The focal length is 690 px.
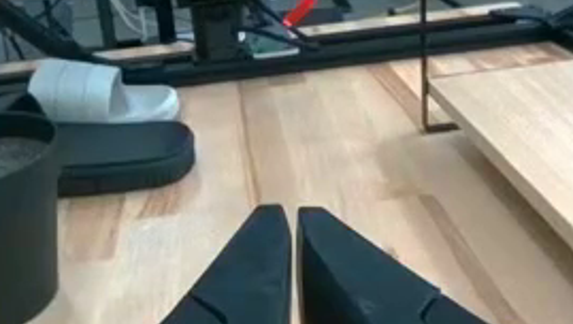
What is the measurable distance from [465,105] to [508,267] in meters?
0.140

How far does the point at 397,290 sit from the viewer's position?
0.255ft

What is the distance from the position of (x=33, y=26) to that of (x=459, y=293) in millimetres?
531

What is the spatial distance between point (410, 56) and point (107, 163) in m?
0.383

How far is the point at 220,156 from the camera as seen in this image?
1.908 feet

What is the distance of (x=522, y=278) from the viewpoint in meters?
0.400

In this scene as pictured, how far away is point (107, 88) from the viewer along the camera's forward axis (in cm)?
62.0

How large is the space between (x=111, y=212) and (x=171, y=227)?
0.183 ft

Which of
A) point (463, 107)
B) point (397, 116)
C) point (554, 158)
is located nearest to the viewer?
point (554, 158)

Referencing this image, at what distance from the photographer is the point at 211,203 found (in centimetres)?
51.1

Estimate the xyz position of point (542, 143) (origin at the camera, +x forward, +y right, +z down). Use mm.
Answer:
(450, 161, -12)

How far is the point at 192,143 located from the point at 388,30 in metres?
0.358

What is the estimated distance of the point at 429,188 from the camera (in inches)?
19.80

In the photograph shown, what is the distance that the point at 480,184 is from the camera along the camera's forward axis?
1.637ft

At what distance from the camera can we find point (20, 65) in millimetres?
837

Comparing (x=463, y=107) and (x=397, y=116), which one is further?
(x=397, y=116)

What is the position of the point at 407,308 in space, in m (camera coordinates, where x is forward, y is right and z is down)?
(0.074, 0.012, 0.015)

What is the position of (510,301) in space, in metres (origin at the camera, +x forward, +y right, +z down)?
(0.384, 0.119, 0.074)

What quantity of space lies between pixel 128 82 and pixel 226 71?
0.362 feet

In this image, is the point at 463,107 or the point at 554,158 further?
the point at 463,107

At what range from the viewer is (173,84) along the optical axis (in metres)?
0.752

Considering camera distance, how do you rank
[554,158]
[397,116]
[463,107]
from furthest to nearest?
1. [397,116]
2. [463,107]
3. [554,158]
